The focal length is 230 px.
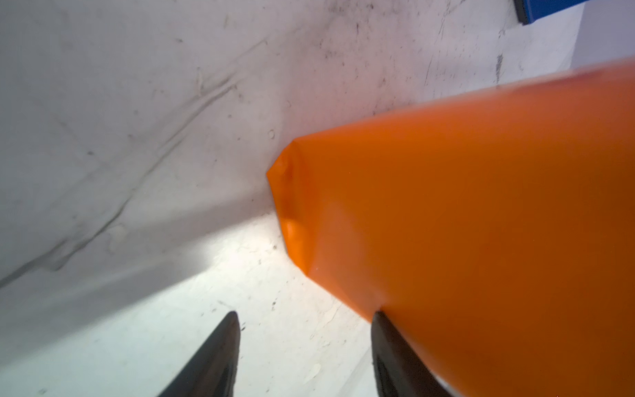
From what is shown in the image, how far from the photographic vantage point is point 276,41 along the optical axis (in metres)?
0.107

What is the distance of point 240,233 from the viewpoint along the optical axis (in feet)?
0.388

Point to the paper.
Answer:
(484, 222)

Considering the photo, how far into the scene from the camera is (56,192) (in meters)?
0.074

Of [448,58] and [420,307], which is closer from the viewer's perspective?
[420,307]

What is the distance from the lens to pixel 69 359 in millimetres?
87

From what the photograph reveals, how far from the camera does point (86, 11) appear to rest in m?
0.069

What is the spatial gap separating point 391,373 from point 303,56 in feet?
0.430

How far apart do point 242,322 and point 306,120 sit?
0.112 metres

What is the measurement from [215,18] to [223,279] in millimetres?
111

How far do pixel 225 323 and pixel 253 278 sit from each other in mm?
45

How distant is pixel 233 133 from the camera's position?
0.345ft

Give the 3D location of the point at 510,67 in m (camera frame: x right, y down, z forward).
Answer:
(0.226, -0.144, 0.281)

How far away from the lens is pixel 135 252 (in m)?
0.092

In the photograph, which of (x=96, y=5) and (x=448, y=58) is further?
(x=448, y=58)

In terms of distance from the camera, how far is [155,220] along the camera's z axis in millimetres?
94

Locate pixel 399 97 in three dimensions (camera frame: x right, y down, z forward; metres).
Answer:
(0.059, -0.069, 0.171)

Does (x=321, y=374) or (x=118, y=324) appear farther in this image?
(x=321, y=374)
